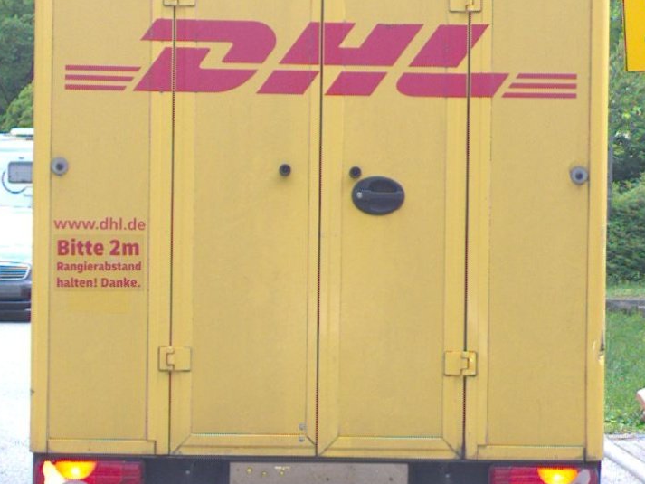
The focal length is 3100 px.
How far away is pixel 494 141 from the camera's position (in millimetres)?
10829

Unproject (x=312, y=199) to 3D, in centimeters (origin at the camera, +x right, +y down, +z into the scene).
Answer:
(-4, -15, 1092)

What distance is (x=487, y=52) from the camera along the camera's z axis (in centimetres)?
1090

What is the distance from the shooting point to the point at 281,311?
1097 cm

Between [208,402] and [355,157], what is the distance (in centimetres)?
100

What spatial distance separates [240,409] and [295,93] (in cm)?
113

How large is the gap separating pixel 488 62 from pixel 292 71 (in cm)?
69

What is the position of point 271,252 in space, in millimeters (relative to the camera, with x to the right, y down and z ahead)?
(-178, 36, 10929)

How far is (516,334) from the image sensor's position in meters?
11.0

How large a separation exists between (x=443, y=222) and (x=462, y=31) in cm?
67

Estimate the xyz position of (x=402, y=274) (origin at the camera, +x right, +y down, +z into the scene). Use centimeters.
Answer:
(28, 11, 1092)

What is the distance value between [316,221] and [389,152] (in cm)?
36

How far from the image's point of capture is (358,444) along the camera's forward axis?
35.9 feet

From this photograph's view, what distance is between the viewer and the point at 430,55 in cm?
1093

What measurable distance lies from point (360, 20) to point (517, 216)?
2.89ft

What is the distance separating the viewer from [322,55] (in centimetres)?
1096

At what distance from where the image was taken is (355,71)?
10.9 meters

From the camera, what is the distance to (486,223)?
431 inches
